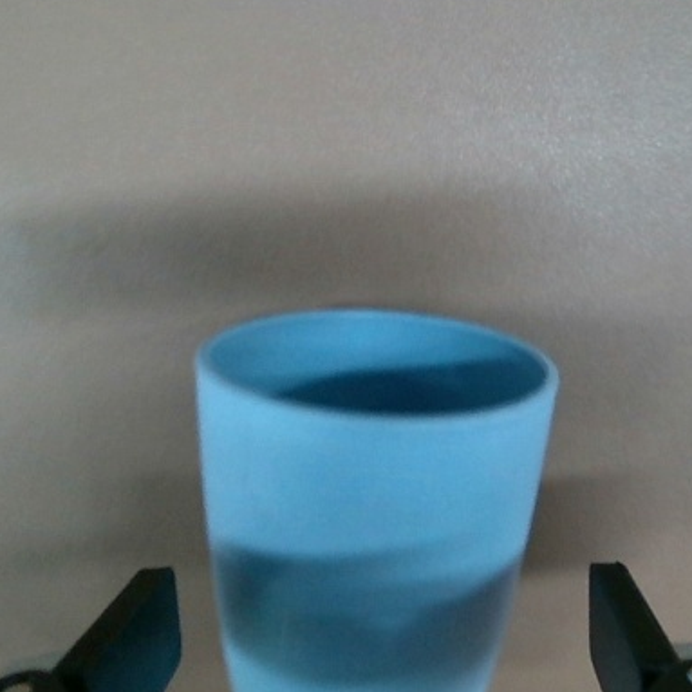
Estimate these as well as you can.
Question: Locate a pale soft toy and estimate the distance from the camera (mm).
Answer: I can't answer that: there isn't a pale soft toy in the photo.

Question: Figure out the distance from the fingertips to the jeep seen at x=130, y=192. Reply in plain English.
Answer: I'd need a view that shows the jeep, and this one doesn't.

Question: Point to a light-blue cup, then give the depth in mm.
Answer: x=373, y=448, 124 mm

